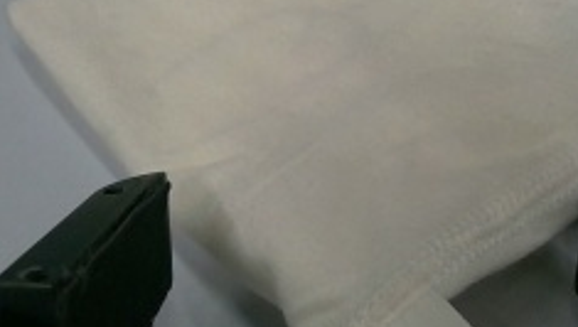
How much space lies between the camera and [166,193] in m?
0.092

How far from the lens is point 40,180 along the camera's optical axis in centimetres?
13.4

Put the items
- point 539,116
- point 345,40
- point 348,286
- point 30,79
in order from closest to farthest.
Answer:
1. point 348,286
2. point 539,116
3. point 345,40
4. point 30,79

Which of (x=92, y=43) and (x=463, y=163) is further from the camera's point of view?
(x=92, y=43)

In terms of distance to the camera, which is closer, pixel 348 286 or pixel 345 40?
pixel 348 286

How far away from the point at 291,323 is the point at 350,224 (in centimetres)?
1.7

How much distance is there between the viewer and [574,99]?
101 millimetres

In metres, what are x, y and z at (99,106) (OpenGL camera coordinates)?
(-0.044, 0.013, -0.127)

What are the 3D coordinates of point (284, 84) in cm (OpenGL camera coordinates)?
(-0.1, 1.8, -12.2)

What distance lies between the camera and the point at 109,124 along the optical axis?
118mm

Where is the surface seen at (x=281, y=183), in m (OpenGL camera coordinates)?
(-0.001, -0.003, -0.089)

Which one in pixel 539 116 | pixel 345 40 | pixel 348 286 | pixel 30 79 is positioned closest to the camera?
pixel 348 286

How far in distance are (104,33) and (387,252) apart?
0.101 meters

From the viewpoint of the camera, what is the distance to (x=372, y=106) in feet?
0.315

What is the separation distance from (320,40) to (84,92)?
0.058 metres

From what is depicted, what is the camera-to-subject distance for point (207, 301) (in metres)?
0.113

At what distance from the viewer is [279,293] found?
79mm

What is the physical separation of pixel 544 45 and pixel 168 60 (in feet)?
0.287

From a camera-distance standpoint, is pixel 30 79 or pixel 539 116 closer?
pixel 539 116

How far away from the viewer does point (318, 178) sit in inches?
3.43

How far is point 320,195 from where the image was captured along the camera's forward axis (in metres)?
0.085
